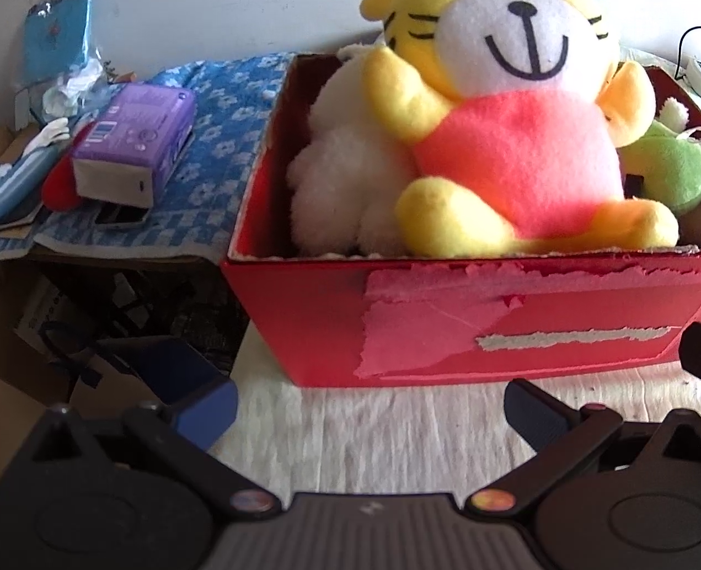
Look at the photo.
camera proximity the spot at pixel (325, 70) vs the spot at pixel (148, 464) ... the spot at pixel (148, 464)
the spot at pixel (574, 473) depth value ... 66 mm
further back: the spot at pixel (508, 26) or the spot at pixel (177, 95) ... the spot at pixel (177, 95)
